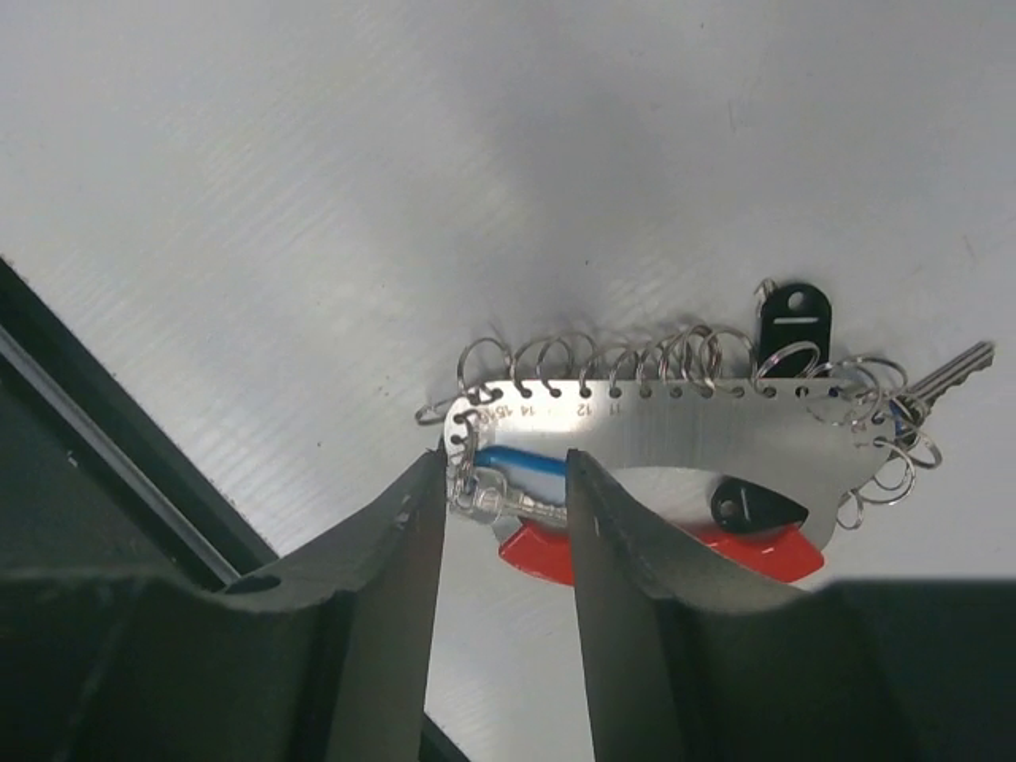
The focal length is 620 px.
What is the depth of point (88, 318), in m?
0.22
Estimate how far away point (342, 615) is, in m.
0.06
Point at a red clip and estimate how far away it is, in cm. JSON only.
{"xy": [781, 554], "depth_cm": 22.2}
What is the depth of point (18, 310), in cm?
22.2
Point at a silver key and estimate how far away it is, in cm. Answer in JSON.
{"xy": [978, 357], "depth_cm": 20.5}
